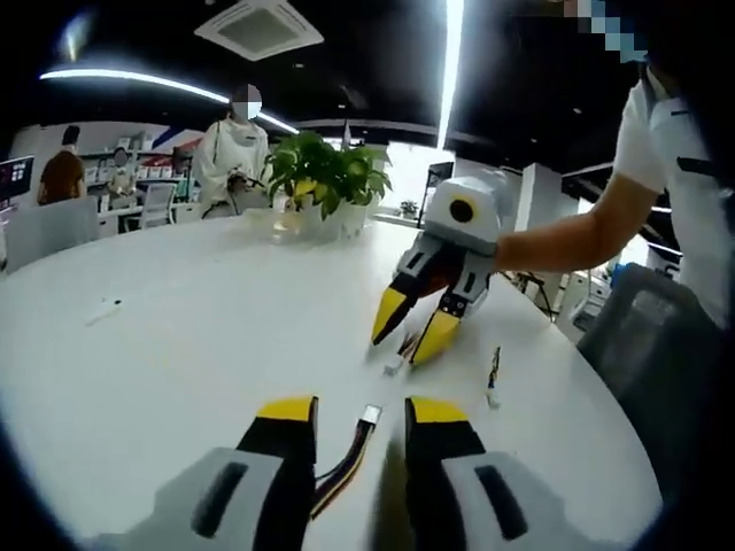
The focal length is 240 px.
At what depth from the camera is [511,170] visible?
14.497ft

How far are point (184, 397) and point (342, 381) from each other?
0.112 meters

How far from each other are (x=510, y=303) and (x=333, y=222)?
0.482 metres

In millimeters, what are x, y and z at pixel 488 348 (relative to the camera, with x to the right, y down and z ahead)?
(138, 68, 236)

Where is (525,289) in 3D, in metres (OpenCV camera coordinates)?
(2.470, 0.051, 3.100)

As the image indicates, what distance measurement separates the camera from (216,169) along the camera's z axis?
3.417 feet

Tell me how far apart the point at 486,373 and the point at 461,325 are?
96mm

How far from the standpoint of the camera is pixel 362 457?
0.345 feet

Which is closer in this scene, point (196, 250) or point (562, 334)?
point (562, 334)

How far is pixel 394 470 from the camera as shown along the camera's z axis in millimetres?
99

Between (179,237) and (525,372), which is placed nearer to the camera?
(525,372)

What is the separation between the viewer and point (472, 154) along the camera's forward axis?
4.542 meters

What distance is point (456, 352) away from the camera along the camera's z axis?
0.724 ft

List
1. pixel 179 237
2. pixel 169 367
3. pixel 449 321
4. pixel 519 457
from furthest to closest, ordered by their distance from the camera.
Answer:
pixel 179 237 > pixel 449 321 > pixel 169 367 > pixel 519 457

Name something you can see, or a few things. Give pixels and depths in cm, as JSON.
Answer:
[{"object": "white desk", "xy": [172, 344], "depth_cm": 15.1}, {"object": "potted plant", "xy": [327, 184], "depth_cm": 57.5}, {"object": "person", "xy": [230, 154], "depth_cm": 104.4}]

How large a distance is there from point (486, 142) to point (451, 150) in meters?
0.947

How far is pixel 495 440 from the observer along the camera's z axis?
0.118 metres

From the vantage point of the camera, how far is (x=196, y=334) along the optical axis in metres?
0.174
